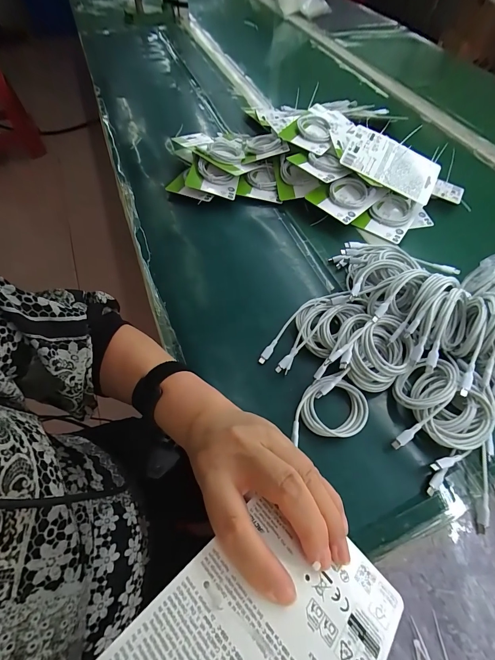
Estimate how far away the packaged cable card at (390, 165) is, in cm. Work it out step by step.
Opposite edges: (348, 142), (434, 186)
Physical span ≈ 18.5 cm
Span in pixels = √((434 − 348)² + (186 − 142)²) = 97 px
Focal length ≈ 310 px
Depth = focal length × physical span ÷ span in pixels = 310 × 18.5 ÷ 97 = 59.1 cm
